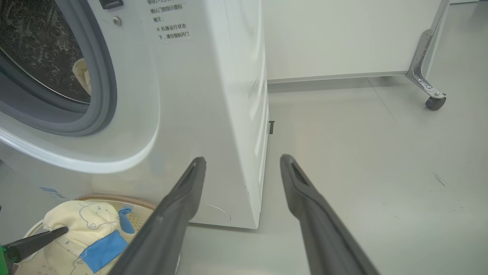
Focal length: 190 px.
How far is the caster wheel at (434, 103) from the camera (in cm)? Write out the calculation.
Physical span ≈ 6.0 cm
Edge pixels: (425, 103), (443, 104)
Span in the image = √((443 - 425)² + (104 - 103)²) = 18 px
Depth = focal length · physical span / span in the image = 190 · 6.0 / 18 = 63.3 cm
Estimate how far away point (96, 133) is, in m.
0.31
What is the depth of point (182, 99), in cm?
20.7
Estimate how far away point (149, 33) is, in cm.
16.4
